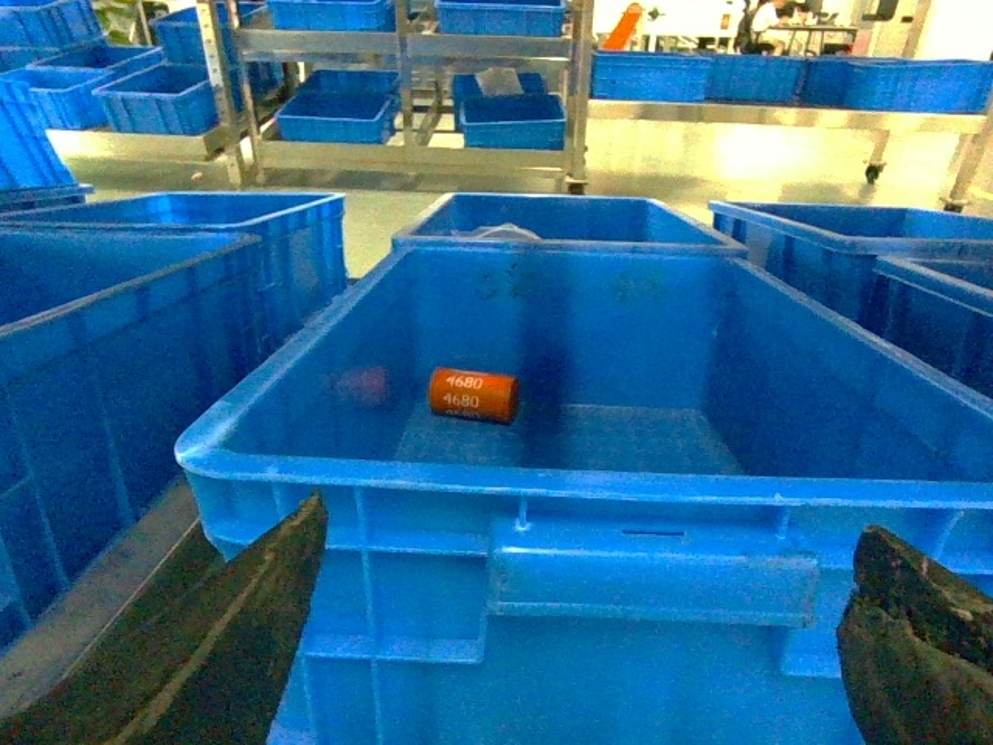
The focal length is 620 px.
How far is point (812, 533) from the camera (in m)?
0.205
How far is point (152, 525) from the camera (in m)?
0.411
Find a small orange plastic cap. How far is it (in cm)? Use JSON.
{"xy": [474, 396], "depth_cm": 58.4}
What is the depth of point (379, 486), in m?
0.193
